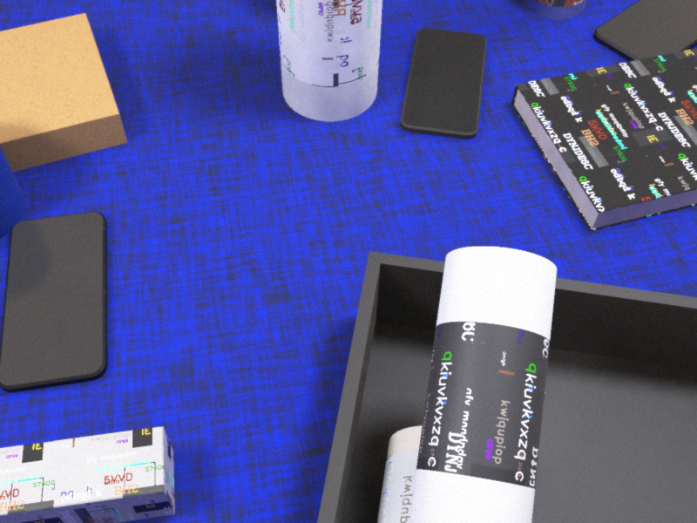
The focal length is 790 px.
1. Is the gap between the camera and the spot at (x=393, y=320) smaller than 200 mm?
no
2. Along the viewing direction, how far away is the spot at (x=646, y=159) (millimetres)?
656
3. Tell which is farther away: the spot at (x=649, y=166) or the spot at (x=414, y=443).
spot at (x=649, y=166)
4. between the spot at (x=466, y=106) and the spot at (x=458, y=491) which is further from camera
spot at (x=466, y=106)
5. What's the length of the vector from the spot at (x=333, y=208) to the phone at pixel (x=444, y=84) (millimetres)?
178
6. More than 1000 mm between the camera and the phone at pixel (x=444, y=84)?
no
7. I need the actual distance from the spot at (x=414, y=443) to the spot at (x=649, y=166), not the on-screen one. In millimetres, please.
337
8. Find the distance between the spot at (x=333, y=208) and the camera. In millimetres, please.
651
